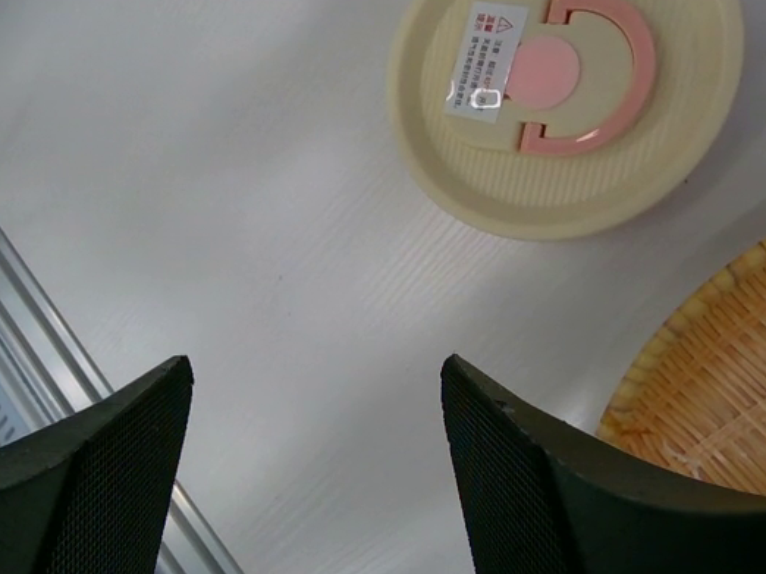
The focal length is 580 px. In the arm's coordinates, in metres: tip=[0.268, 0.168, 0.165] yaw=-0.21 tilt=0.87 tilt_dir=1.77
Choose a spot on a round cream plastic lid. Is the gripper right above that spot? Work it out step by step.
Round cream plastic lid: pixel (479, 159)
Going straight down, the gripper lands at: (446, 304)
Offset right in the picture ≈ 0.025 m
Offset up in the picture ≈ 0.063 m
Picture right, in the arm's axes = (cos(yaw), sin(yaw)) = (cos(-0.21), sin(-0.21)) = (0.978, -0.208)
Picture up, in the arm's axes = (-sin(yaw), cos(yaw)) = (0.208, 0.978)
Move = offset right × picture right + offset up × picture up = 0.025 × (0.978, -0.208) + 0.063 × (0.208, 0.978) = (0.038, 0.056) m
Target = tip + move = (0.268, 0.168) + (0.038, 0.056) = (0.306, 0.224) m
Distance to move = √(0.038² + 0.056²) = 0.068 m
Lined up (within 0.02 m)? 0.068 ≥ 0.02, so no
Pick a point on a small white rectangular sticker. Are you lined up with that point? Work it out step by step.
Small white rectangular sticker: pixel (495, 25)
Going straight down, the gripper lands at: (446, 304)
Offset right in the picture ≈ 0.031 m
Offset up in the picture ≈ 0.108 m
Picture right, in the arm's axes = (cos(yaw), sin(yaw)) = (cos(-0.21), sin(-0.21)) = (0.978, -0.208)
Picture up, in the arm's axes = (-sin(yaw), cos(yaw)) = (0.208, 0.978)
Move = offset right × picture right + offset up × picture up = 0.031 × (0.978, -0.208) + 0.108 × (0.208, 0.978) = (0.053, 0.099) m
Target = tip + move = (0.268, 0.168) + (0.053, 0.099) = (0.321, 0.267) m
Distance to move = √(0.053² + 0.099²) = 0.112 m
Lined up (within 0.02 m)? 0.112 ≥ 0.02, so no
